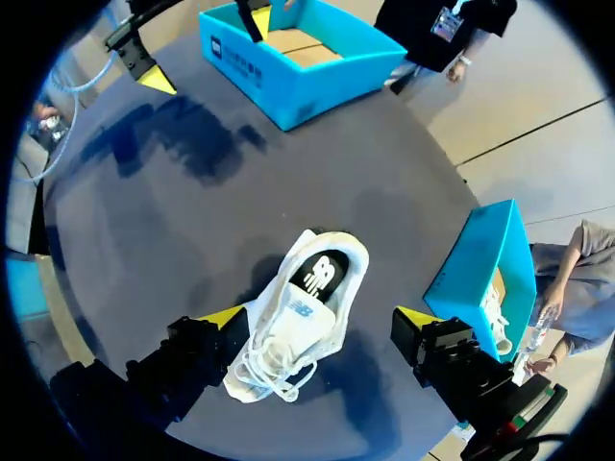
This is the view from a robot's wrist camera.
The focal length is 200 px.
Say the depth of pixel 386,390. Answer: Approx. 0.316 m
Estimate depth: pixel 325,401. Answer: Approx. 0.282 m
Please identify which of pixel 153,218 and pixel 209,115 is nearest the camera. Answer: Pixel 153,218
